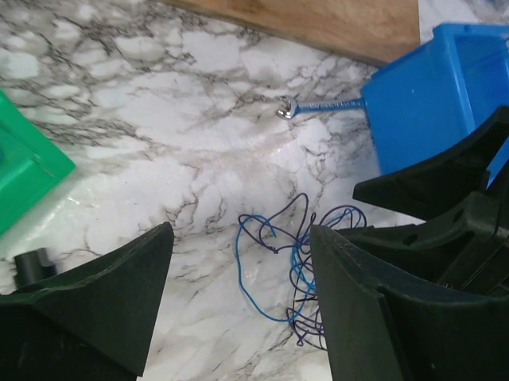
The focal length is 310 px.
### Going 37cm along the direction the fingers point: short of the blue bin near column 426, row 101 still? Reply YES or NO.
NO.

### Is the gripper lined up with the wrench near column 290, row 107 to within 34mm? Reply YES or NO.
NO.

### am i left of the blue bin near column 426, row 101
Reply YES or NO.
YES.

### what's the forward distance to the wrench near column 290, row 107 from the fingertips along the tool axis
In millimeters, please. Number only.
197

